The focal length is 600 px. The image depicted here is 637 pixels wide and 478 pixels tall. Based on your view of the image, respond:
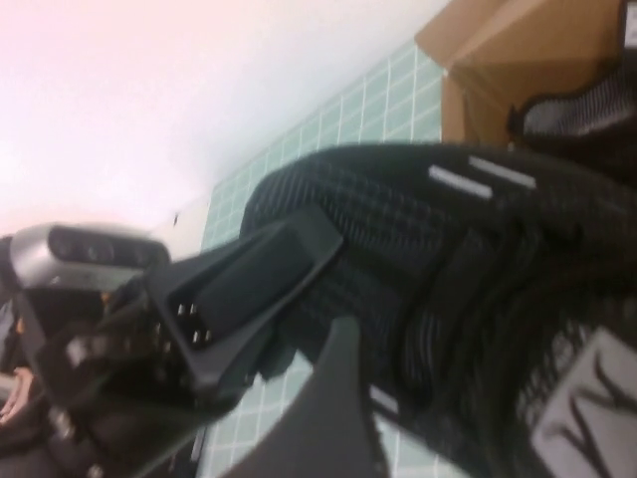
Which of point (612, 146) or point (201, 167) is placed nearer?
point (612, 146)

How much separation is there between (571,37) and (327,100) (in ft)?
1.619

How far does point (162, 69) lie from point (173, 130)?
0.513 feet

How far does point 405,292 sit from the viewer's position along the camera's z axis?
21.0 cm

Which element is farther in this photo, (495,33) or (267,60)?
(267,60)

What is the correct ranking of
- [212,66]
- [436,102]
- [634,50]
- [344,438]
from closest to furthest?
[344,438] < [634,50] < [436,102] < [212,66]

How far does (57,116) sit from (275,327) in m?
0.873

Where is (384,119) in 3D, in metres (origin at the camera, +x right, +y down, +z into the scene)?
(0.090, -0.172, 0.790)

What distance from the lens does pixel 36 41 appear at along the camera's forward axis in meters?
0.806

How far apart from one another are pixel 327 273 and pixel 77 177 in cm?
104.0

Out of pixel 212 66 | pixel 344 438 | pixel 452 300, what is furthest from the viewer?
pixel 212 66

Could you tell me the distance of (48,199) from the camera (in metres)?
1.242

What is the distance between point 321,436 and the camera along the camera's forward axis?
7.4 centimetres

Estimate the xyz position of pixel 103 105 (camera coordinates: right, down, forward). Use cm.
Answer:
(-32.7, -22.5, 93.3)

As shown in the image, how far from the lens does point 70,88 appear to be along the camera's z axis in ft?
2.943

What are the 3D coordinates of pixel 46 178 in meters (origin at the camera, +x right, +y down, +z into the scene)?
(-0.514, -0.140, 1.161)

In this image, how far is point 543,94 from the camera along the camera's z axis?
0.461m

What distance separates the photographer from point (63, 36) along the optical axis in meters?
0.794

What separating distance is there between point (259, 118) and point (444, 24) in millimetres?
428

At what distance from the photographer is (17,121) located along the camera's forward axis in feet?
3.252

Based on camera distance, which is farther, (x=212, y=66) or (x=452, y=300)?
(x=212, y=66)

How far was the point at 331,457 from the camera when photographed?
6.9 centimetres

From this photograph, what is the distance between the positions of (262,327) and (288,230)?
0.039 m
